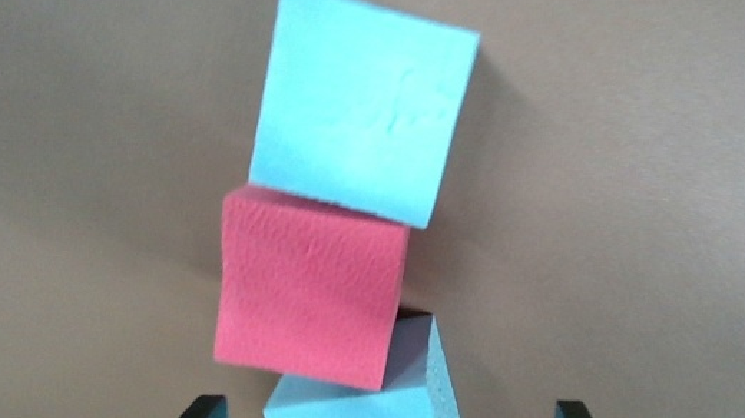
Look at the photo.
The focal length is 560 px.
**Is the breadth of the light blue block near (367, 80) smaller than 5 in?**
yes

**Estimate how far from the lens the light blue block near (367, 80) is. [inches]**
approx. 6.5 in

